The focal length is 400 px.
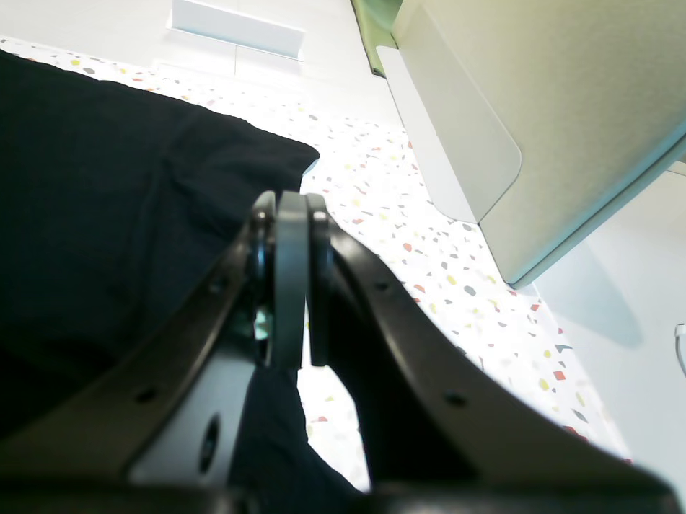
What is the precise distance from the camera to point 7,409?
221mm

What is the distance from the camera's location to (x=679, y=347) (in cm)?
52.2

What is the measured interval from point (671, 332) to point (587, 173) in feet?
0.927

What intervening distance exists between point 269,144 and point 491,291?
314 millimetres

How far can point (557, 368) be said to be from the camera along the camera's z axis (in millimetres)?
424

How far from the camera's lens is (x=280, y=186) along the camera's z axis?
1.450 ft

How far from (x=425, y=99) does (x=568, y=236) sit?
1.313 feet

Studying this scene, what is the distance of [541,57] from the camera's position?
0.470 m

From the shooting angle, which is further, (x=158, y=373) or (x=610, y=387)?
(x=610, y=387)

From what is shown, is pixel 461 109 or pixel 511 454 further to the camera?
pixel 461 109

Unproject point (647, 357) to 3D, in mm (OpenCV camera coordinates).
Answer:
(342, 114, 487)

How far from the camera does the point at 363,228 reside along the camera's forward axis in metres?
0.463

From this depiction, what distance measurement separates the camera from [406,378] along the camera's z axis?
0.063 metres

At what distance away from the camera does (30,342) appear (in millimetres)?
250

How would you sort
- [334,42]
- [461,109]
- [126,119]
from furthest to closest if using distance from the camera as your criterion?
[334,42]
[461,109]
[126,119]

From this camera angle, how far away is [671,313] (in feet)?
1.859

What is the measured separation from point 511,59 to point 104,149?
494 mm

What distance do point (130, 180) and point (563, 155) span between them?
441 millimetres

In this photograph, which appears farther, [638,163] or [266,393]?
[638,163]

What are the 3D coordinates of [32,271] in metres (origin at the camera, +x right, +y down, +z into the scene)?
(-0.242, 0.011, 0.282)

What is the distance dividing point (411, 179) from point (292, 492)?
0.426 metres

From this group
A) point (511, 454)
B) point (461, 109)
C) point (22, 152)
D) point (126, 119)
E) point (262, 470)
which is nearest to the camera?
point (511, 454)

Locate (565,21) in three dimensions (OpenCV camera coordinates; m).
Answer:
(0.231, -0.248, 0.442)
